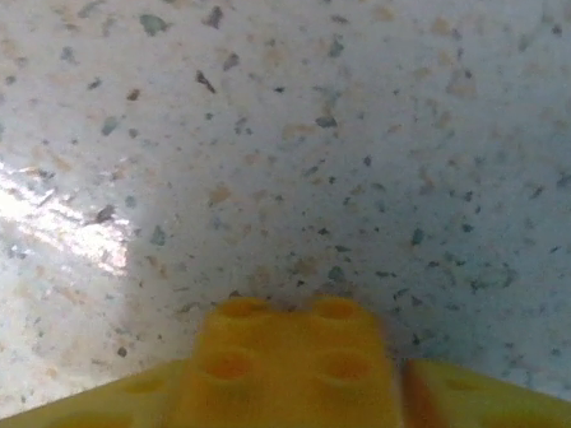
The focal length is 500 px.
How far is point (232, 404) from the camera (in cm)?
6.6
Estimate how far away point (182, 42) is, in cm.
7.9
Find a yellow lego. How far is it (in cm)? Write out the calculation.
Location: (284, 410)
Edges: (173, 398), (394, 398)
Span in pixels = 394 - 173 = 221 px
Actual span ≈ 3.0 cm
Distance = focal length × actual span / span in pixels = 500 × 3.0 / 221 = 6.8 cm
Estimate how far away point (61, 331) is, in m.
0.10
